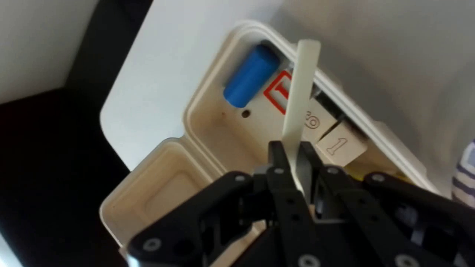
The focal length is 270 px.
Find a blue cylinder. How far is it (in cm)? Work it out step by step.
Pixel: (259, 66)
Edges: (228, 102), (272, 51)
Size in pixels = √((272 − 228)² + (102 − 51)²) = 67 px
Physical size ≈ 6.6 cm
Depth = focal length × physical size / size in pixels = 270 × 6.6 / 67 = 26.6 cm
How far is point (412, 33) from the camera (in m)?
0.209
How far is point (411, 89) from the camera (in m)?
0.222
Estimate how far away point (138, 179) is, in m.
0.337
